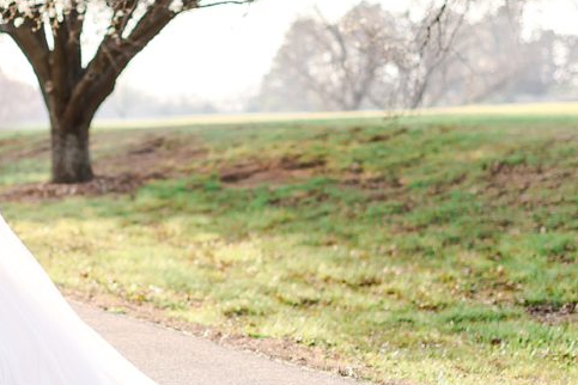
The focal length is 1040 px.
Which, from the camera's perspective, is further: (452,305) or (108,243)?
(108,243)

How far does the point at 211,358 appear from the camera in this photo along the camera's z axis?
25.7 ft

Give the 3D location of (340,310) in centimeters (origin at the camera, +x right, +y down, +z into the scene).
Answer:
(50, 117, 1057)

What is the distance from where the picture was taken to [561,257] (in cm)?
1296

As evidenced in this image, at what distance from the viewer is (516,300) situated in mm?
11378

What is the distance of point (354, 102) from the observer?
56284 millimetres

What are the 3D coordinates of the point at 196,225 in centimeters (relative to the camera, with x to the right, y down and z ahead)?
(-139, 50, 1572)

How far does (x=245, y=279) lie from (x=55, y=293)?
6368mm

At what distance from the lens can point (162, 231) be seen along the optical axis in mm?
15275

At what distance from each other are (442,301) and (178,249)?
406 centimetres

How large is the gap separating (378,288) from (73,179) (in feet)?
32.1

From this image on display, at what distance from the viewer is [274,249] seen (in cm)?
1385

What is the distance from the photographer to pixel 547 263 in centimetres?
1271

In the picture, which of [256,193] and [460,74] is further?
[460,74]

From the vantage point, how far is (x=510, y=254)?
13250 mm

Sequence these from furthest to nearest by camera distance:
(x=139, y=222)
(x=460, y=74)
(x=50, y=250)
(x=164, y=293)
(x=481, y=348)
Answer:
(x=460, y=74)
(x=139, y=222)
(x=50, y=250)
(x=164, y=293)
(x=481, y=348)

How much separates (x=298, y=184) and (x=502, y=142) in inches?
158

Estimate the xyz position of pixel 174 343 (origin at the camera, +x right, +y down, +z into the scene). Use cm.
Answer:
(-91, 120, 826)

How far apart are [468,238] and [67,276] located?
554 cm

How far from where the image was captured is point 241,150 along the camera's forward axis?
2285 centimetres

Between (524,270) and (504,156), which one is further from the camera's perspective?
(504,156)

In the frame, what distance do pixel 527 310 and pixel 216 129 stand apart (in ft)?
54.9

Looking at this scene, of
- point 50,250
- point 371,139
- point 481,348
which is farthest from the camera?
point 371,139
